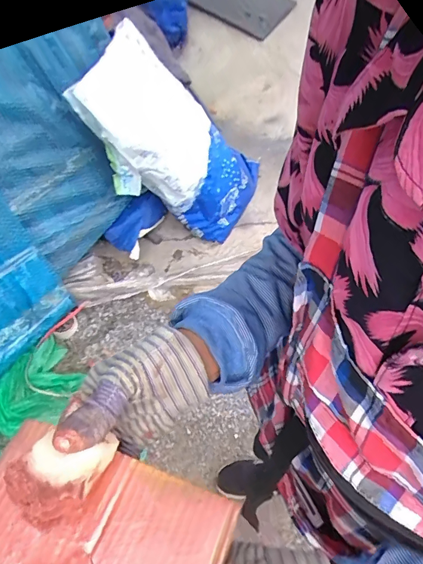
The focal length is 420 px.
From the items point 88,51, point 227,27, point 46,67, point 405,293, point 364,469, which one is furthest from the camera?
point 227,27

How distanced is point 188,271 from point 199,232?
14.4 centimetres

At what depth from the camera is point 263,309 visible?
14.11 inches

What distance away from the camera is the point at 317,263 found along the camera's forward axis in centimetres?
25.9

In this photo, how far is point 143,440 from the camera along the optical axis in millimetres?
334

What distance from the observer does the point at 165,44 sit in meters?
1.516

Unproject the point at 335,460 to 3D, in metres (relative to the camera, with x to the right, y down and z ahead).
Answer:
(0.078, 0.112, 0.263)

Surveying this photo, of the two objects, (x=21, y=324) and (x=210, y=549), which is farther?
(x=21, y=324)

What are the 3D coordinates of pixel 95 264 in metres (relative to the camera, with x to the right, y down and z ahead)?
(-0.380, -0.056, 1.381)

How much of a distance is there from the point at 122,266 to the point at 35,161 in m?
0.433

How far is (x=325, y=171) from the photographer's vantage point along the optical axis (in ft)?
0.857

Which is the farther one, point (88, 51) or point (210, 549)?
point (88, 51)

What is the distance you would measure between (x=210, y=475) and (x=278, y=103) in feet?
4.728

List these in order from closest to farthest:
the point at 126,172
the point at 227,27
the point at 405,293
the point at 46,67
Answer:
the point at 405,293 < the point at 46,67 < the point at 126,172 < the point at 227,27

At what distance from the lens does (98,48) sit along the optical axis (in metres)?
1.199

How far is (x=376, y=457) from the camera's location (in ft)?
0.797

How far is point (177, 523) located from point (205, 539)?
0.069 ft

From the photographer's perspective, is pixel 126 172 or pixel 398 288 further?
pixel 126 172

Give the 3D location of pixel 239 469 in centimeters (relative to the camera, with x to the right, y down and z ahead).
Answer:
(7.3, 49.2, 110.0)

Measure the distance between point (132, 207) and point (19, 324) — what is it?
0.532 metres

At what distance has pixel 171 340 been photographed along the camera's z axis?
314mm

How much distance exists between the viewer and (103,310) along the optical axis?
135.8 centimetres

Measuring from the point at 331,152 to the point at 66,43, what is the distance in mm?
1043
